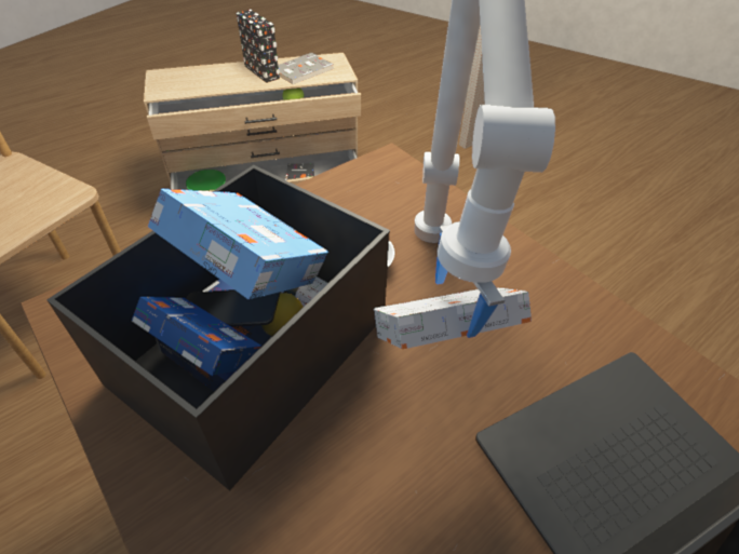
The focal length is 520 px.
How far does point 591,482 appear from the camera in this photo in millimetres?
765

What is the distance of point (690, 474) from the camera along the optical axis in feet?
2.543

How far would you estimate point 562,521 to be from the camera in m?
0.729

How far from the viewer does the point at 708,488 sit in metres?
0.762

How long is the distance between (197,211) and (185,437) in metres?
0.312

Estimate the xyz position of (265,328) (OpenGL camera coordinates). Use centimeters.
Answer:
(-16.6, -8.2, -82.9)

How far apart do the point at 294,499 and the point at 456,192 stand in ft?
2.594

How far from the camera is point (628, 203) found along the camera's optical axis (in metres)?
2.266

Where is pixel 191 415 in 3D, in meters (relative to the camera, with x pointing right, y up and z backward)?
(-0.206, -0.160, -0.609)

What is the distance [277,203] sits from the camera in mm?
960

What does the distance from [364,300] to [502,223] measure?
1.207 ft

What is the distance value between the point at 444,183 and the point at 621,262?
1306 millimetres

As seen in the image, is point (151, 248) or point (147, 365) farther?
point (147, 365)

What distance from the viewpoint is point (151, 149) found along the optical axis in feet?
8.160

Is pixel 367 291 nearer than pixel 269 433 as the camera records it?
No

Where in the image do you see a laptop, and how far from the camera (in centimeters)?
(627, 473), 77.4 centimeters

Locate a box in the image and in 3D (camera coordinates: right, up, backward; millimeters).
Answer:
(195, 334), at (-233, -76, -697)

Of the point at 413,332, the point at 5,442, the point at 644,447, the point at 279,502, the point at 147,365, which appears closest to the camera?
the point at 413,332

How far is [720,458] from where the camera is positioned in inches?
31.22
